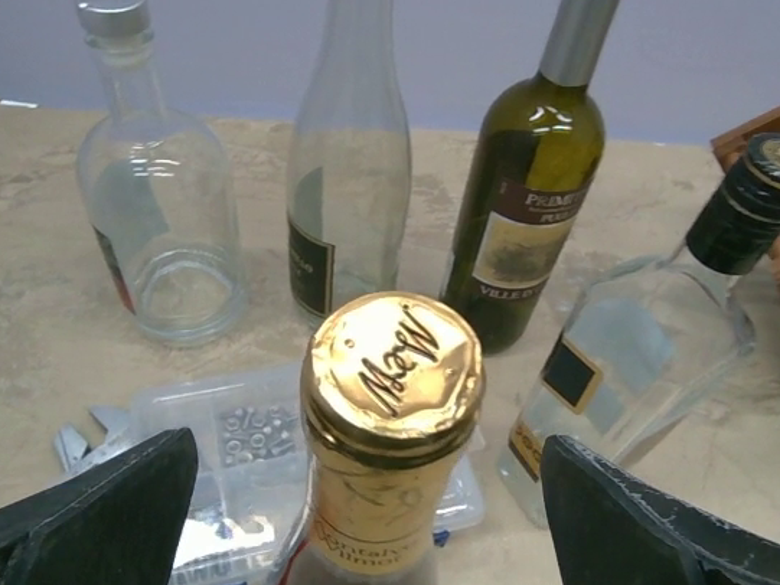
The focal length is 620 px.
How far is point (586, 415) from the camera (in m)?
0.318
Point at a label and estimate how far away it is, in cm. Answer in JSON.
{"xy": [532, 215], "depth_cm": 37.4}
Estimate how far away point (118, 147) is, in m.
0.357
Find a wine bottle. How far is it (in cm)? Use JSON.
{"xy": [656, 335], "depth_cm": 26.8}
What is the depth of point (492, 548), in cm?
40.7
